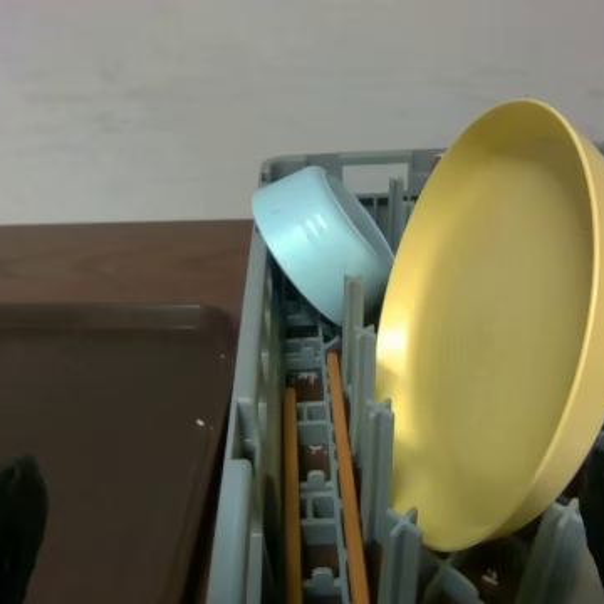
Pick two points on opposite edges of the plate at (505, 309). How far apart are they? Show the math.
Physical span ≈ 16.8 cm
Edges: (448, 550), (557, 113)
Span in the image = sqrt((557 - 448)^2 + (550 - 113)^2) = 450 px
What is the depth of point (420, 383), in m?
0.305
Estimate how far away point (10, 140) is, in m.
0.585
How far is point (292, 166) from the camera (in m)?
0.474
